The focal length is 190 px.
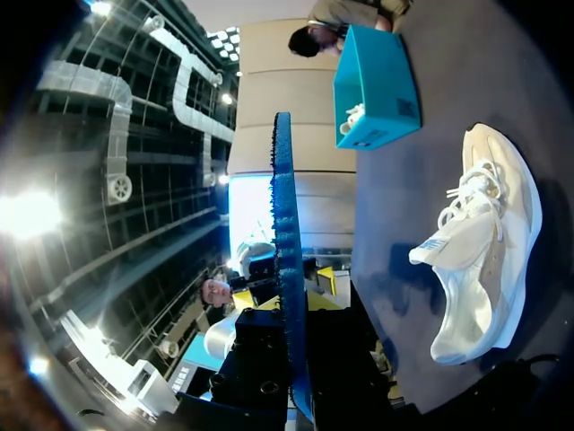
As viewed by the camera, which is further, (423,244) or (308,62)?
(308,62)

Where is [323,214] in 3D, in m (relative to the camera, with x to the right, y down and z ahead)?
(0.264, -0.075, 2.118)

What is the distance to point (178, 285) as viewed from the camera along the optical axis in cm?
539.2

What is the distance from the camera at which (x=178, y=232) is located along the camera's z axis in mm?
5495

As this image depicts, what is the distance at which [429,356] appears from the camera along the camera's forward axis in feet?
0.805

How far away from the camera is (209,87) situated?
16.339ft

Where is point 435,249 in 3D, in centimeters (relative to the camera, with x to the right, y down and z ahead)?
(10.7, 2.2, 12.0)

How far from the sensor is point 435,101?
246mm

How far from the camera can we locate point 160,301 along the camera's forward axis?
15.233 feet

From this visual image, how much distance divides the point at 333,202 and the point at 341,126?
1.481m

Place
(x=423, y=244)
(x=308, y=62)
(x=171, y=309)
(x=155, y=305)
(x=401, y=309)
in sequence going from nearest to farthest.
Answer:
(x=423, y=244) < (x=401, y=309) < (x=308, y=62) < (x=155, y=305) < (x=171, y=309)

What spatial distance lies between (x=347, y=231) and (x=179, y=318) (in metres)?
6.937

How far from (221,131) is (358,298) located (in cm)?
705.3

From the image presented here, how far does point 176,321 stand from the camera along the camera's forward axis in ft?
16.993

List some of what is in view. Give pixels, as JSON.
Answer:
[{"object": "shoe", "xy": [484, 243]}]

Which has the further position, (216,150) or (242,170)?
(216,150)

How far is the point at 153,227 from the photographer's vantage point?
4.511 m

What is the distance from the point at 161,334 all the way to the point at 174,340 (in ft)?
1.786
